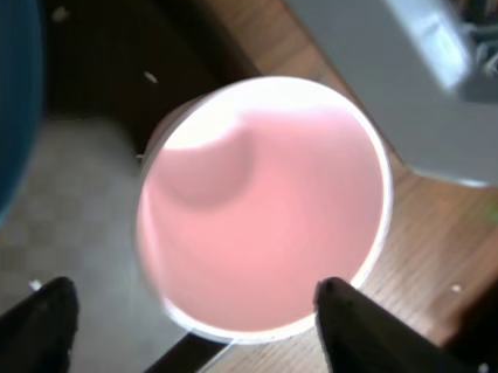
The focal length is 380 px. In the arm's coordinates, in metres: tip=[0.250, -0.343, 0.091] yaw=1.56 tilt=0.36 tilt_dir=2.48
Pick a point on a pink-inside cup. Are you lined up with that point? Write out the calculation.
Pink-inside cup: at (285, 149)
Where the gripper would land: (186, 274)
Gap right in the image ≈ 0.046 m
Gap up in the image ≈ 0.030 m
Image right, in the arm's axes = (cos(yaw), sin(yaw)) = (cos(1.56), sin(1.56)) = (0.011, 1.000)
Image up, in the arm's axes = (-sin(yaw), cos(yaw)) = (-1.000, 0.011)
Move = gap right × image right + gap up × image up = 0.046 × (0.011, 1.000) + 0.030 × (-1.000, 0.011) = (-0.029, 0.046) m
Target = tip + move = (0.250, -0.343) + (-0.029, 0.046) = (0.221, -0.297) m
Distance to move = √((-0.029)² + 0.046²) = 0.054 m
Lined up (within 0.02 m)? 0.054 ≥ 0.02, so no
